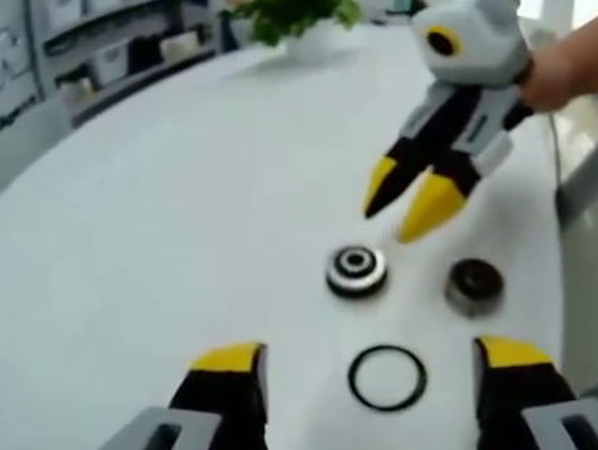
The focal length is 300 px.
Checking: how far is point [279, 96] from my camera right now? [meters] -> Around 0.56 meters
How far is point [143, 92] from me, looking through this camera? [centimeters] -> Around 93 centimeters
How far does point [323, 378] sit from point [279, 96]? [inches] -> Around 21 inches
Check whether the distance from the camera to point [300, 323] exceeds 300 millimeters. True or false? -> False
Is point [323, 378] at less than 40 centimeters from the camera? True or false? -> True
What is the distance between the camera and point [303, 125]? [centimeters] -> Around 43 centimeters
